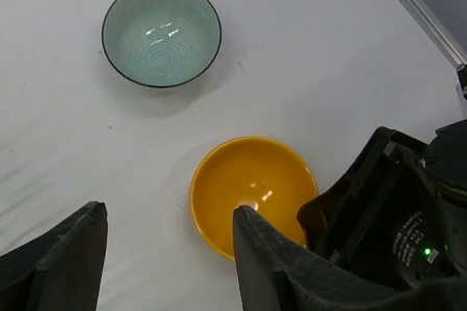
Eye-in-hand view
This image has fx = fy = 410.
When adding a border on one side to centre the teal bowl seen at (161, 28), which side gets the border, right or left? left
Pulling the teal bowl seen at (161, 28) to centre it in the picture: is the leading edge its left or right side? right
